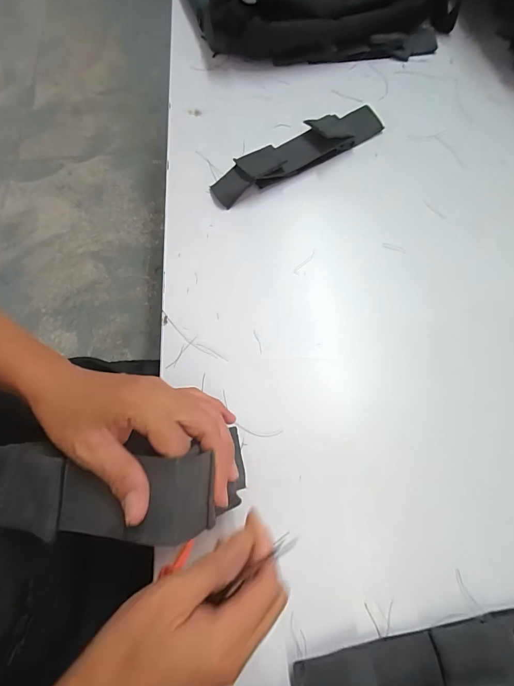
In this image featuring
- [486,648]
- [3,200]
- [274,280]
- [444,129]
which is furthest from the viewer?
[3,200]

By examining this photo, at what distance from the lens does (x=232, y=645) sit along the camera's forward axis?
0.201 metres

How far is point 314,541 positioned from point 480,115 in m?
0.533

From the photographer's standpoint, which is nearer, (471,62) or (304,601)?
(304,601)

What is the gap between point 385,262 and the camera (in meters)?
0.392

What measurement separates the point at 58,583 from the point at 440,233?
0.467 m

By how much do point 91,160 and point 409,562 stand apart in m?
1.775

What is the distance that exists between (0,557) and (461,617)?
32.9 centimetres

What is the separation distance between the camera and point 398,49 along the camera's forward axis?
482 mm

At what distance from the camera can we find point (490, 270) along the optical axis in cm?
39.1

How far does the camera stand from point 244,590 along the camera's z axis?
21.3 cm

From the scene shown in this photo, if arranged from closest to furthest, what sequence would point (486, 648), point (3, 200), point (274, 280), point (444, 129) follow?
point (486, 648) → point (274, 280) → point (444, 129) → point (3, 200)

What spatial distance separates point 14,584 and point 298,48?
0.653 metres

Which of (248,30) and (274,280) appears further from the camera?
(248,30)

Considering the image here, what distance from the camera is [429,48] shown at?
49.3 centimetres

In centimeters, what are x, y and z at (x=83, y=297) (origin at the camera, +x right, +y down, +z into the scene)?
(-62.2, -16.8, 129.2)

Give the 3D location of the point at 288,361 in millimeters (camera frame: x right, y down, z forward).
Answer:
(30, 15, 358)

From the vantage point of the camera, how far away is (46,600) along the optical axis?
0.280 m

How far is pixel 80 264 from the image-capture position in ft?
4.375

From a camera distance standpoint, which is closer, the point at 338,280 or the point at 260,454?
the point at 260,454

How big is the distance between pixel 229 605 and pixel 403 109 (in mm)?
561

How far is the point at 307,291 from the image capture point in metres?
0.381

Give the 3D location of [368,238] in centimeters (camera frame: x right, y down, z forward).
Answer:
(12.2, -11.7, 39.8)
